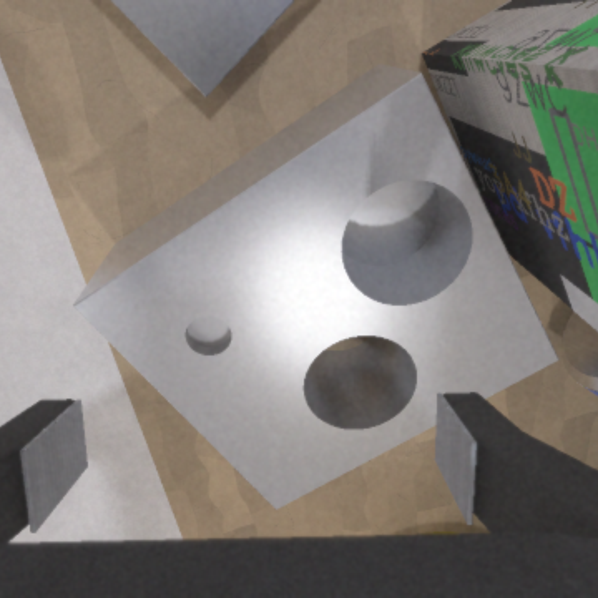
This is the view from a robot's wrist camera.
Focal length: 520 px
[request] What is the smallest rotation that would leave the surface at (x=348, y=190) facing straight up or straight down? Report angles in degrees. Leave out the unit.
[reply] 0
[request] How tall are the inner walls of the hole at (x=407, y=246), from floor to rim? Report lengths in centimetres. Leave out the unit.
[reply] 3.2
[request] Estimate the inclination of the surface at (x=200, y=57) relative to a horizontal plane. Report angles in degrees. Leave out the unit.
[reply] 0
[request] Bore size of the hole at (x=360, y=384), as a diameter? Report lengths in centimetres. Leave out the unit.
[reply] 3.9
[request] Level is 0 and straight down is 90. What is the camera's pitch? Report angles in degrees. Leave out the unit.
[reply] 63
